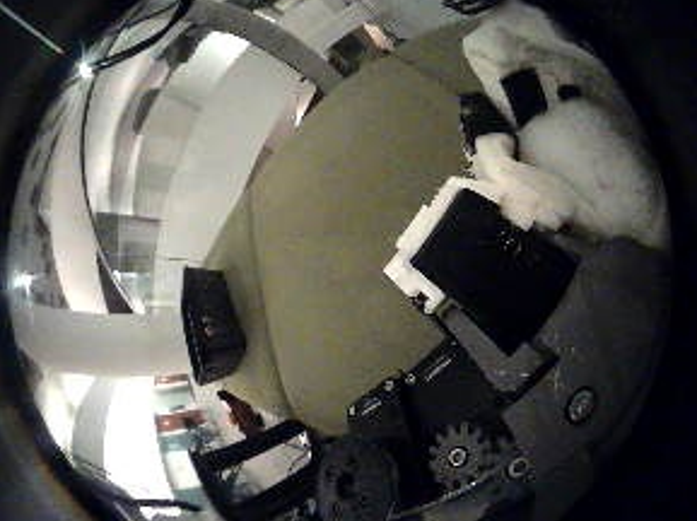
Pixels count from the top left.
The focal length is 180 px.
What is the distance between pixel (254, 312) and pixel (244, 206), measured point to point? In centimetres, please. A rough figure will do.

Approx. 35 cm

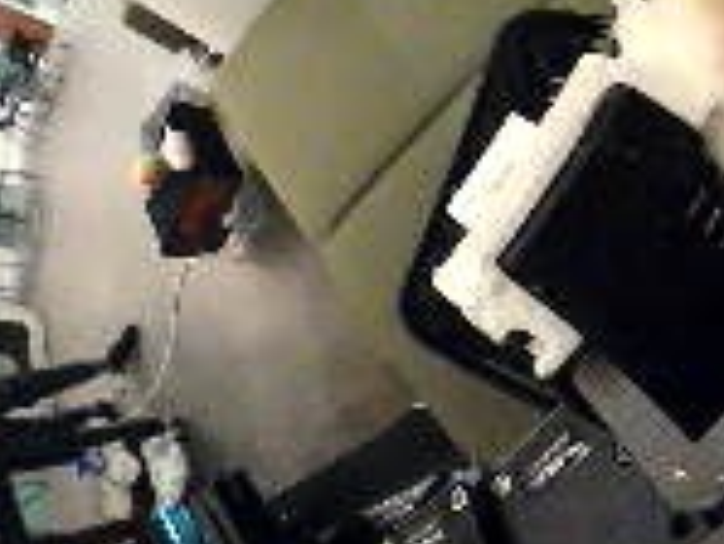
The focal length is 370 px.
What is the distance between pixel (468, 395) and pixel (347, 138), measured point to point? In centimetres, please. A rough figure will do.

Approx. 44 cm

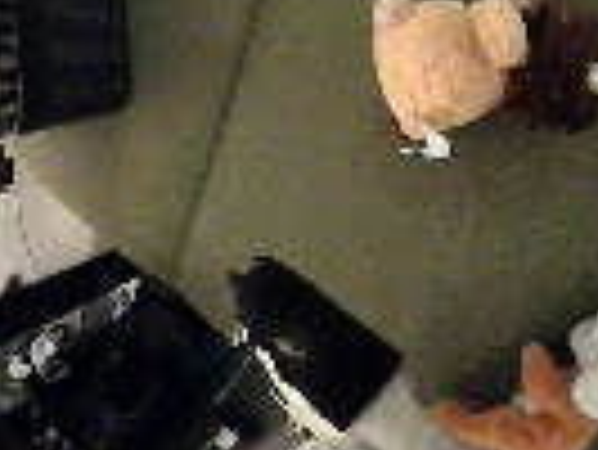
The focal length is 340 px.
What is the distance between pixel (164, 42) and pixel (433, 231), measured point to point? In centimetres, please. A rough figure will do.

Approx. 32 cm

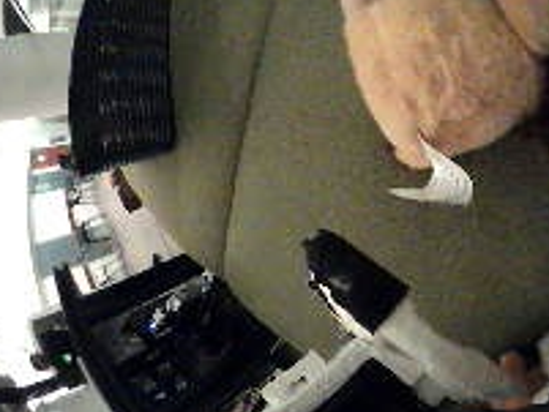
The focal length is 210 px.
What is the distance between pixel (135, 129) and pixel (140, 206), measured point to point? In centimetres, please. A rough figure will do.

Approx. 126 cm

